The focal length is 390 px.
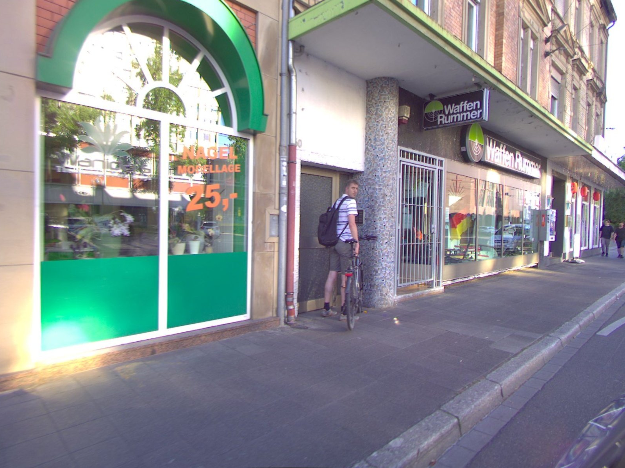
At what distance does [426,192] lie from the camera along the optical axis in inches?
315

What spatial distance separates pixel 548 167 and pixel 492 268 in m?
5.83

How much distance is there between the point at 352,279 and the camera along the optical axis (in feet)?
17.7

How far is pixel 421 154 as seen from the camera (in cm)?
756

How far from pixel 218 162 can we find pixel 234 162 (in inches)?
13.7

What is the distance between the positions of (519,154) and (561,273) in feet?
12.5

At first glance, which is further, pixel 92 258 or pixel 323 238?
pixel 323 238

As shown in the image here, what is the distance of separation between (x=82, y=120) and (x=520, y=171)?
1145cm

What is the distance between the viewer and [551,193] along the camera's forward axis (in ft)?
53.7

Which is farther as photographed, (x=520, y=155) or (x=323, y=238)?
(x=520, y=155)

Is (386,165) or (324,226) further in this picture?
(386,165)

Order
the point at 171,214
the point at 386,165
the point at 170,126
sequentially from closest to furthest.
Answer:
the point at 170,126 < the point at 171,214 < the point at 386,165

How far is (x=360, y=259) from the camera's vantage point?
5.90 meters

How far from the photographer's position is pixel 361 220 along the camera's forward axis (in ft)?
21.7

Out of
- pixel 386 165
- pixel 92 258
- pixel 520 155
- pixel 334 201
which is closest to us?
pixel 92 258

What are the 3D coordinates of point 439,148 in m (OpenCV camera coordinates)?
(2.52, -1.64, 7.90)

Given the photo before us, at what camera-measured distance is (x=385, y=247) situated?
646cm

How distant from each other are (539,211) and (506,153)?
4.21m

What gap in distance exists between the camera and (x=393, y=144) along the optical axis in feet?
21.1

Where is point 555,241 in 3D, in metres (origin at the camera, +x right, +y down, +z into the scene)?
(9.78, 0.27, 16.32)

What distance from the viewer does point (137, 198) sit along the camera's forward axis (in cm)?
787

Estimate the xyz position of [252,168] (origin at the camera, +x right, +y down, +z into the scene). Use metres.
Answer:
(-0.77, -0.80, 4.88)

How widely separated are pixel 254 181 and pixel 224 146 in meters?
0.57
